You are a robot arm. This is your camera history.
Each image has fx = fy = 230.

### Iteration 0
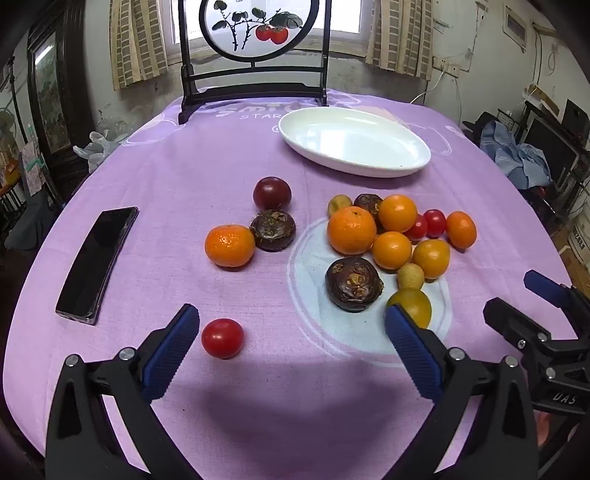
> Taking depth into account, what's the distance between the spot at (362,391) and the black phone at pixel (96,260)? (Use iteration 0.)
Best guess: 28.6 centimeters.

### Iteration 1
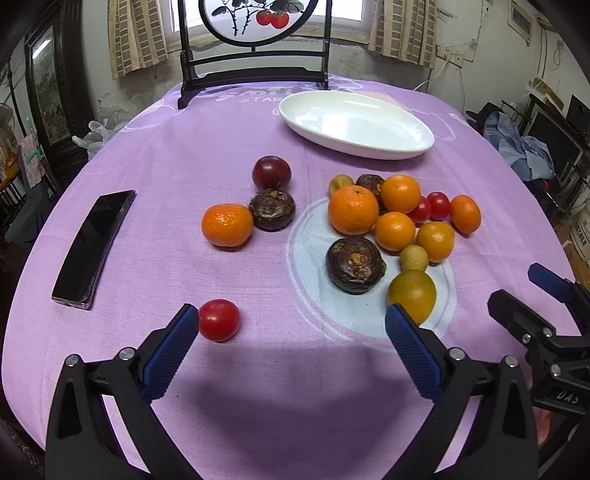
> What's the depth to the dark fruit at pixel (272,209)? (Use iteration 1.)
It's 19.5 centimeters away.
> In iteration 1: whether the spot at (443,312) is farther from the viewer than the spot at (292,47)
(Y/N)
N

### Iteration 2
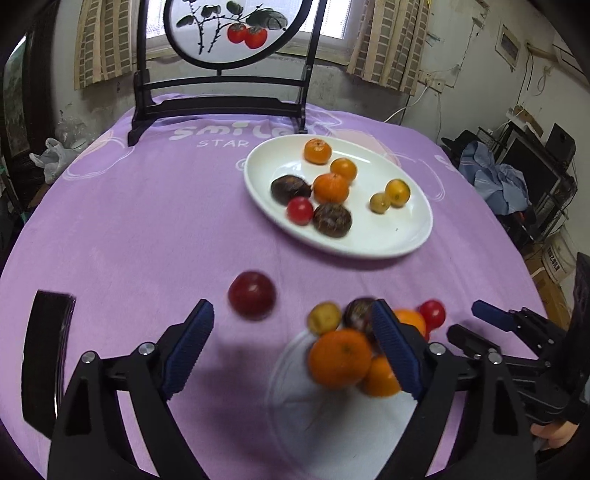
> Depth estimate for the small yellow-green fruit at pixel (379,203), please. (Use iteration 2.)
27.3 centimeters, roughly.
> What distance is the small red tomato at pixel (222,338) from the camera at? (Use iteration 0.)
It's 13.5 centimeters away.
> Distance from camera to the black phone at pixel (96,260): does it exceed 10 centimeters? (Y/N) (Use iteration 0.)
Y
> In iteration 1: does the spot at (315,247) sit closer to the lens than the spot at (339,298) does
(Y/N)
N
